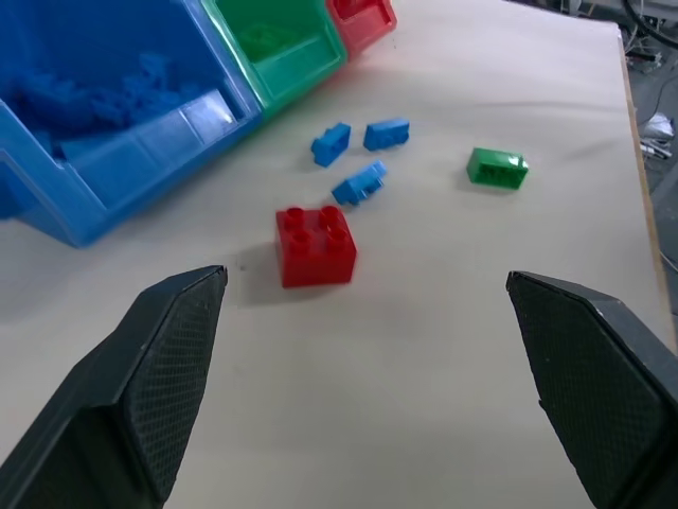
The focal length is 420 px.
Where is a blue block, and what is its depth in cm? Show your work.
Pixel: (331, 145)
Edges: (324, 134), (341, 153)
Apparent size = √((341 − 324)² + (153 − 134)²) = 25 px
True size ≈ 1.6 cm
Distance = focal length × true size / apparent size = 420 × 1.6 / 25 = 26.9 cm
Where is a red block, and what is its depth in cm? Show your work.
Pixel: (314, 243)
Edges: (277, 248), (353, 242)
Apparent size = √((353 − 277)² + (248 − 242)²) = 76 px
True size ≈ 3.3 cm
Distance = focal length × true size / apparent size = 420 × 3.3 / 76 = 18.2 cm
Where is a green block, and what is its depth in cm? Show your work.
Pixel: (498, 169)
Edges: (469, 164), (526, 173)
Apparent size = √((526 − 469)² + (173 − 164)²) = 58 px
True size ≈ 3.5 cm
Distance = focal length × true size / apparent size = 420 × 3.5 / 58 = 25.3 cm
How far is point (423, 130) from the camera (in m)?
0.30
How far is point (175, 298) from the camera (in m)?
0.07
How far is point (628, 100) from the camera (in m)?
0.39
